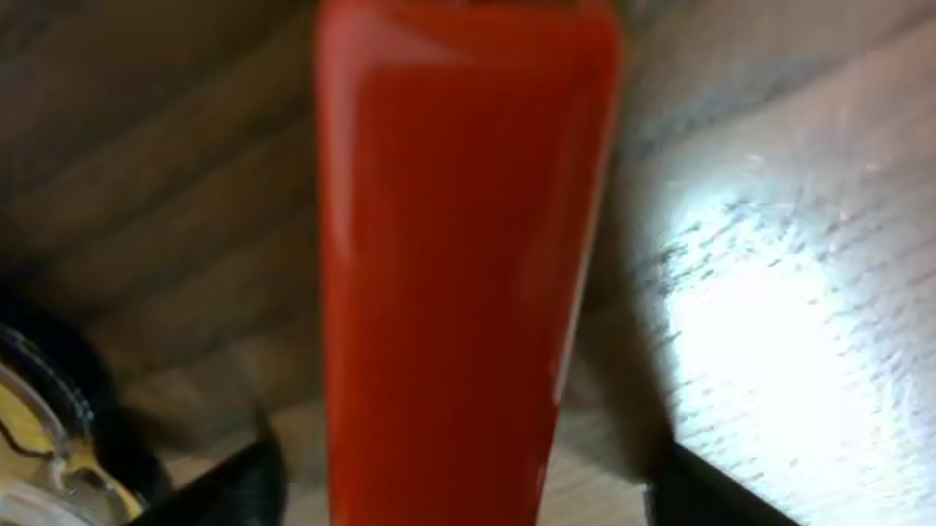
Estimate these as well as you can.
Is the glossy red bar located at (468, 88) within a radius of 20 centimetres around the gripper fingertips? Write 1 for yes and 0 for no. 1
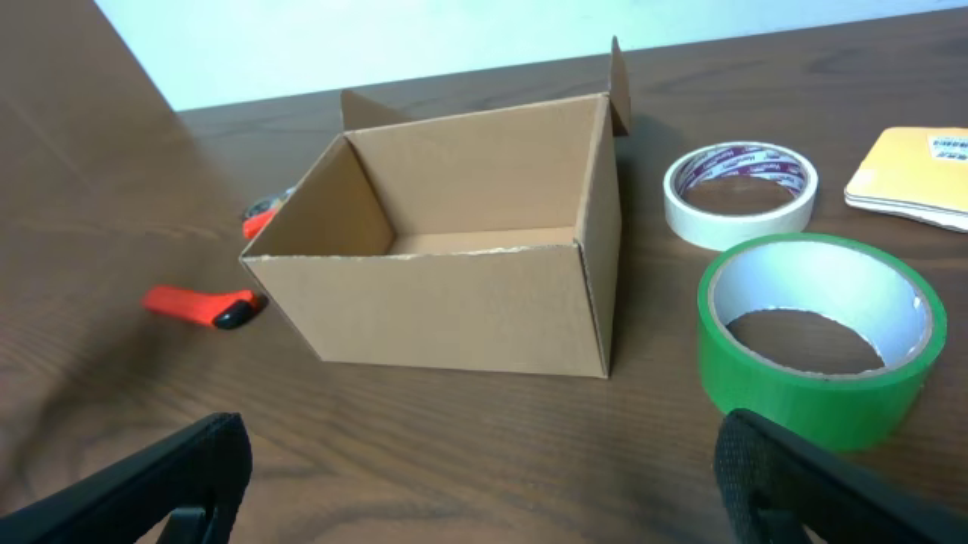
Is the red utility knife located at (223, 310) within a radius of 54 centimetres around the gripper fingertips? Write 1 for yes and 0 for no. 1
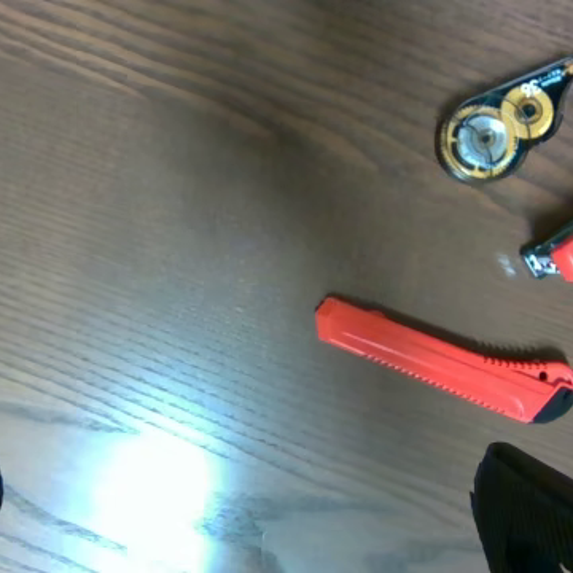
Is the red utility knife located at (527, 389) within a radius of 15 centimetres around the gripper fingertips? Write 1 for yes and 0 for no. 0
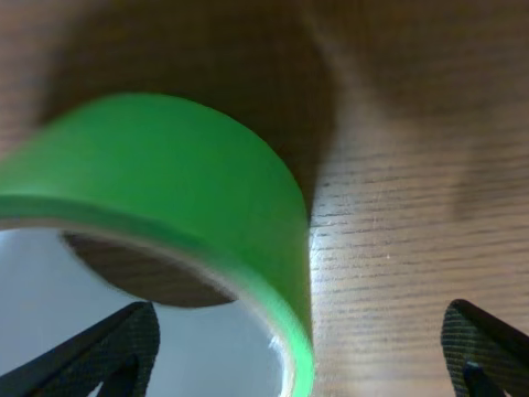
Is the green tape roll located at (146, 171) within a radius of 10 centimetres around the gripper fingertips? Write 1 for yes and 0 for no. 1
